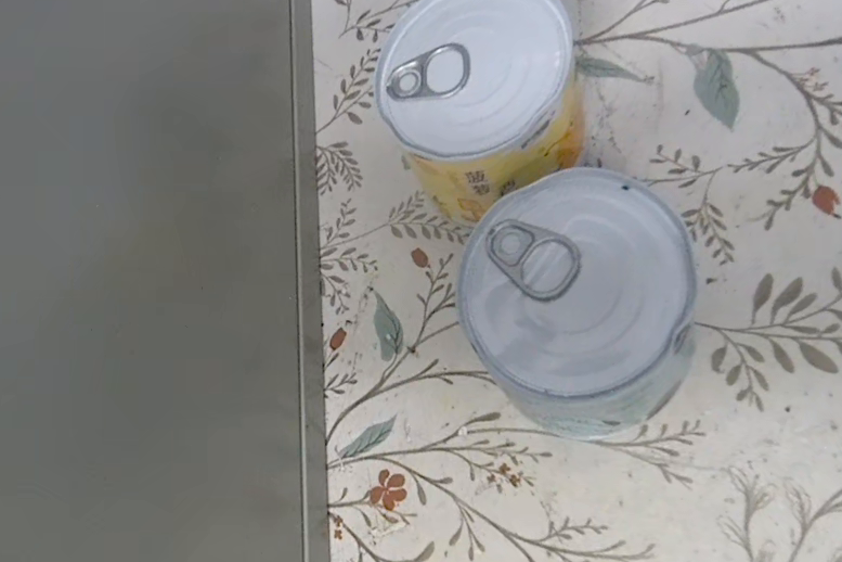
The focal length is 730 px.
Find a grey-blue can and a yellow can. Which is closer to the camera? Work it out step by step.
Grey-blue can: at (581, 296), depth ≈ 23.4 cm
Yellow can: at (478, 96), depth ≈ 27.0 cm
Comparison: 23.4 < 27.0
Closer to the camera: grey-blue can
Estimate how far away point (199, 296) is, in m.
0.253
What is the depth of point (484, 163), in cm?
26.6
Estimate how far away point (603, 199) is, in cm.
24.0
